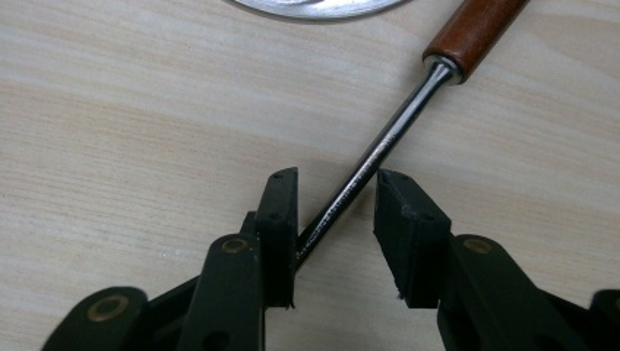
the wooden handle near (480,28) camera depth (inches):
4
the steel shaft near (388,144) camera depth (inches):
4
the surface at (373,98) camera depth (inches):
5
the surface at (478,171) camera depth (inches):
5
the surface at (136,240) camera depth (inches):
5
the surface at (356,108) camera depth (inches):
5
nearest to cam (the surface at (490,37)|the surface at (129,62)):
surface at (490,37)
